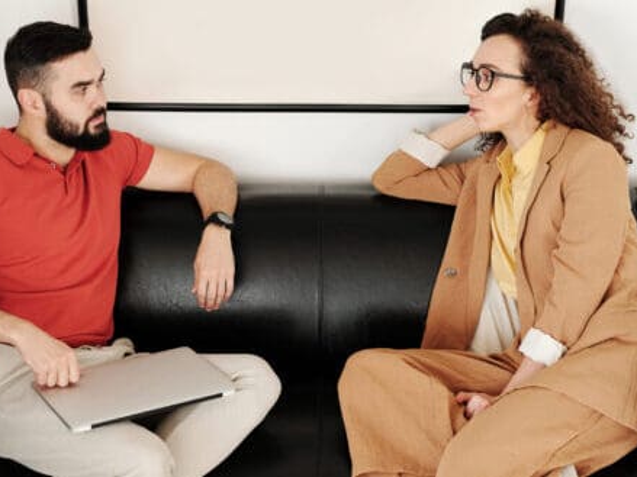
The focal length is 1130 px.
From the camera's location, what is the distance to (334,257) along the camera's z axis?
2.47 m

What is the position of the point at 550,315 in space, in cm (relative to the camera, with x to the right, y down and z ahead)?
(44, 15, 214)

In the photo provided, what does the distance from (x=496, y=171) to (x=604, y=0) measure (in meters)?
0.54

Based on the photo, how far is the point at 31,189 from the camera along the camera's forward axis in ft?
7.44

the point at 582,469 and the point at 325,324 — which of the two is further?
the point at 325,324

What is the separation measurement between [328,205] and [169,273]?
15.2 inches

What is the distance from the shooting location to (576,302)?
2.12 m

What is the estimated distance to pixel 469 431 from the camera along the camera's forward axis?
2.04 metres

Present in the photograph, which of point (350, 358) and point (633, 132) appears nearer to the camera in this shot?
point (350, 358)

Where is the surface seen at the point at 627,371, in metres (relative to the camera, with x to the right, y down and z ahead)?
(0.57, 0.25, 2.09)

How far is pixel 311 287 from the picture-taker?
97.0 inches

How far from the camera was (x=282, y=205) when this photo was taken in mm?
2529

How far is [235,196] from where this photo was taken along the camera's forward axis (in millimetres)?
2517

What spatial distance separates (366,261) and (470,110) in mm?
410

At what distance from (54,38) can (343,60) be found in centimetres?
71

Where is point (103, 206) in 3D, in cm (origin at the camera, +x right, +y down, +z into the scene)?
(-45, -7, 239)

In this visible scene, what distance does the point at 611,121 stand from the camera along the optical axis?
2.30 metres

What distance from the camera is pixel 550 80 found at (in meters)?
2.24

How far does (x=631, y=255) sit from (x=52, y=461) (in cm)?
115

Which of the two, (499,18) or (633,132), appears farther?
(633,132)

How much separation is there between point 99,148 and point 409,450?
88 centimetres
